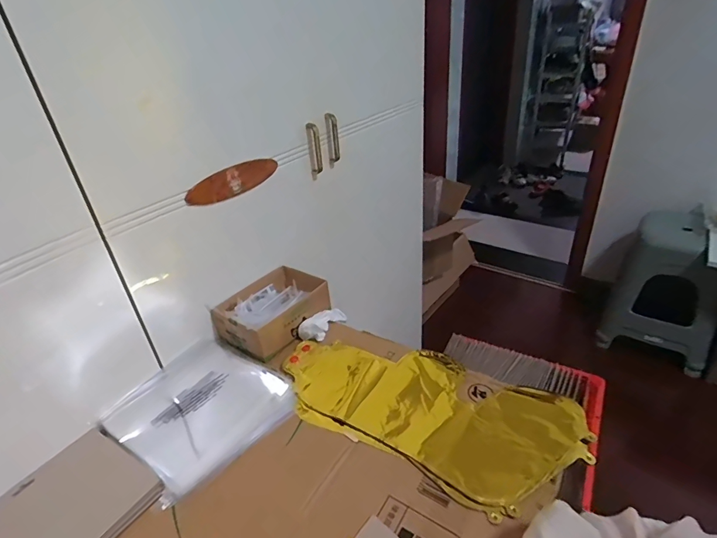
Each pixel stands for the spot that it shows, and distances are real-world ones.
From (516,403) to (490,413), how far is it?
0.163 ft

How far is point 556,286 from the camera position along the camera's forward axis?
219.7 centimetres

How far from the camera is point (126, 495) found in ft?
1.72

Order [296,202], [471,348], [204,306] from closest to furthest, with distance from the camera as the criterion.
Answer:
[204,306] < [471,348] < [296,202]

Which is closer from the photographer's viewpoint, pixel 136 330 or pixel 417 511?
pixel 417 511

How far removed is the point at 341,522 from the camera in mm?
482

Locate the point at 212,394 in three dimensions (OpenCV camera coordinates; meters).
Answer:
(-0.232, 0.199, 0.653)

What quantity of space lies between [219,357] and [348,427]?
0.989 ft

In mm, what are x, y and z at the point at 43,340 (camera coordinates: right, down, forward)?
(-424, 96, 552)

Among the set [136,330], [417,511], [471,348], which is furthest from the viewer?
[471,348]

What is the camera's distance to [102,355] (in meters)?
0.61

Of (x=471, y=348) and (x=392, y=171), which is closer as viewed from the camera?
(x=471, y=348)

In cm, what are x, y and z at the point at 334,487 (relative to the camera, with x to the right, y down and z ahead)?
(-3.1, 27.5, 51.7)

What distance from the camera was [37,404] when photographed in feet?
1.81

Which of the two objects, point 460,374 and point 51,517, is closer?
point 51,517

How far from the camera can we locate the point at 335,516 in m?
0.49

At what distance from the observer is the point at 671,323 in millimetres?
1725

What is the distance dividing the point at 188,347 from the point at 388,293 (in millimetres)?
952

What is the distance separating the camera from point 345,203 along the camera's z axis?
54.89 inches

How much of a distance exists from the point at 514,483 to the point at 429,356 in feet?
0.72

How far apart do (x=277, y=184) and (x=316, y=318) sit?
2.465 feet

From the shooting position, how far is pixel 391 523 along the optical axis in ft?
1.55

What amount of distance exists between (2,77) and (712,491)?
7.001 ft
